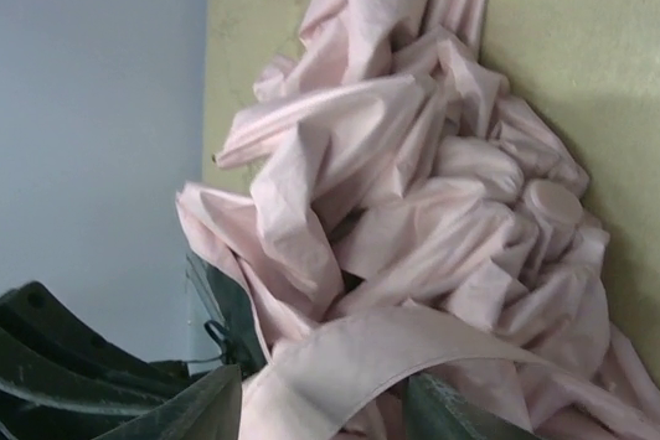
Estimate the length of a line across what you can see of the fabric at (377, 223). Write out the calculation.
True size ≈ 15.5 cm
Opposite edges: (213, 265), (584, 172)
Apparent size = √((584 − 213)² + (265 − 172)²) = 382 px
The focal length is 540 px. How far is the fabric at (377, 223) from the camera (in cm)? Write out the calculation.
Depth = focal length × true size ÷ apparent size = 540 × 15.5 ÷ 382 = 21.9 cm
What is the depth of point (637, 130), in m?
0.187
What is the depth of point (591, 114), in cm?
20.3
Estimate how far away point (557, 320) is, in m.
0.182
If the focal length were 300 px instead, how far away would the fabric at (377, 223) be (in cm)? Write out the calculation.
Depth = focal length × true size ÷ apparent size = 300 × 15.5 ÷ 382 = 12.2 cm
